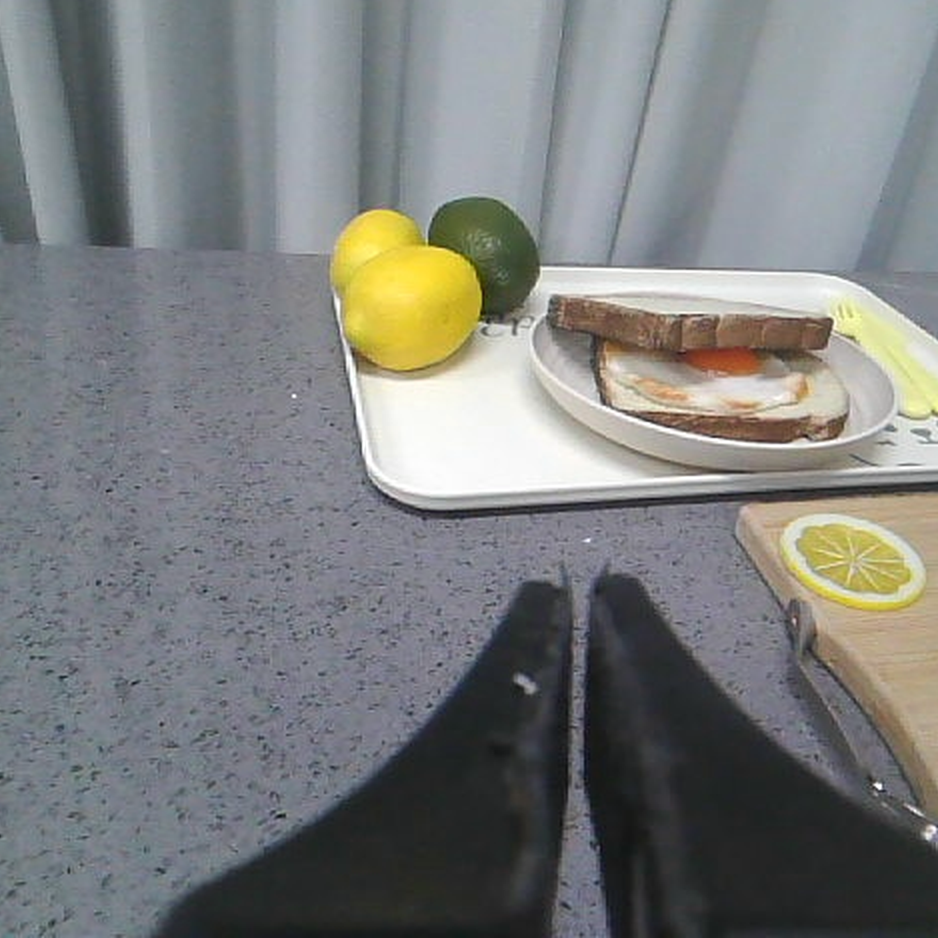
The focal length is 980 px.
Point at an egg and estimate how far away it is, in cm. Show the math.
Location: (661, 377)
Endpoints: (606, 374), (808, 387)
Span in the image = sqrt((808 - 606)**2 + (387 - 374)**2) = 202 px
True span ~ 11.0 cm
Distance = focal length * true span / span in the image = 980 * 11.0 / 202 = 53.4 cm
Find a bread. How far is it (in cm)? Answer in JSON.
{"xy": [647, 319], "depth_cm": 47.9}
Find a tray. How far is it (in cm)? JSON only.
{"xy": [465, 433], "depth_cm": 48.8}
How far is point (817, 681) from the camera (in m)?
0.364
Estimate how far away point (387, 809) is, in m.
0.066
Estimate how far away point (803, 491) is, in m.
0.490
